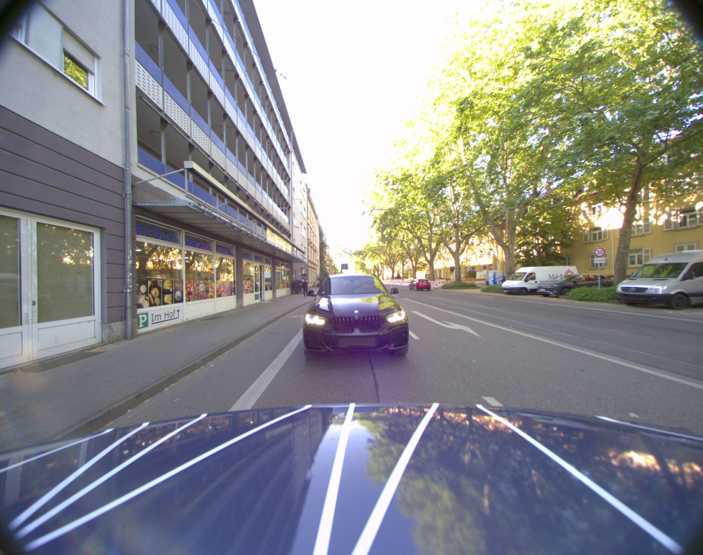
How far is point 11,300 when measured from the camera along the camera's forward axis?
3.80m

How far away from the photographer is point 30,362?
402cm

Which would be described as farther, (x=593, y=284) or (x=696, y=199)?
(x=696, y=199)

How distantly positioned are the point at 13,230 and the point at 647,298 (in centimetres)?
2006

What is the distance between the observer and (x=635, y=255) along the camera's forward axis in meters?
23.7

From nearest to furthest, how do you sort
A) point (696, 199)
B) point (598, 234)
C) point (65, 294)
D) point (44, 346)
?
1. point (44, 346)
2. point (65, 294)
3. point (696, 199)
4. point (598, 234)

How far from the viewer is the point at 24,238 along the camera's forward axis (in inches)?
155

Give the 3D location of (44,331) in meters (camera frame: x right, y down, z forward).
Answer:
(-5.31, 0.88, 4.25)

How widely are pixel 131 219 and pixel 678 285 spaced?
66.2 feet

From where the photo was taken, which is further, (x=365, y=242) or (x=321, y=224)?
(x=365, y=242)

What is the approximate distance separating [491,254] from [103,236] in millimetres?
51388

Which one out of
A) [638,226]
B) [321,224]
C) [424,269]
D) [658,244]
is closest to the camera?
[658,244]

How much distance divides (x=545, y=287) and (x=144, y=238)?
22754 millimetres

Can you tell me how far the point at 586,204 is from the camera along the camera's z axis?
28151 millimetres

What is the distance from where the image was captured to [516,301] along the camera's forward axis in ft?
52.8

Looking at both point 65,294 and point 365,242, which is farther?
point 365,242

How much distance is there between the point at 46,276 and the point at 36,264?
24 centimetres

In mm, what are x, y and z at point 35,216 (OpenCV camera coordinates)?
(-5193, -1038, 4040)

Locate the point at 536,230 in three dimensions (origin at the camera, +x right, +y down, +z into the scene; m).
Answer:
(21.63, -5.80, 29.01)

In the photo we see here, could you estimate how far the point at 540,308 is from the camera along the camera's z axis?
39.3 feet

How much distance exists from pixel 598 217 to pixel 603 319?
26696 millimetres

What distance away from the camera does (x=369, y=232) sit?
234 feet

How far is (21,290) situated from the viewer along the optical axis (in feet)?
12.9
